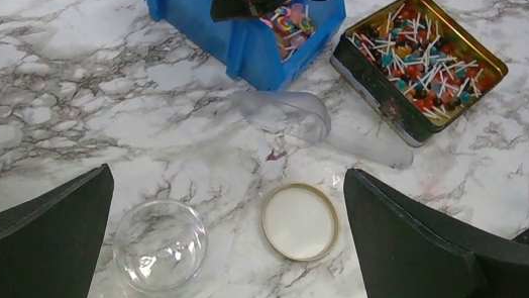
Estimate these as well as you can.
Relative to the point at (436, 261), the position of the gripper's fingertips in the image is higher.
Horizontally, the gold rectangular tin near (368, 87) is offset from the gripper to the right.
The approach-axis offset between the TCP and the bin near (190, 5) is 33 cm.
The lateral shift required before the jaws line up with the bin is 6 cm left.
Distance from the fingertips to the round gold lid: 30 cm.
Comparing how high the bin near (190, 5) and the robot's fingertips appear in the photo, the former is higher.
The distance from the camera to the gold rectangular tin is 51 cm.
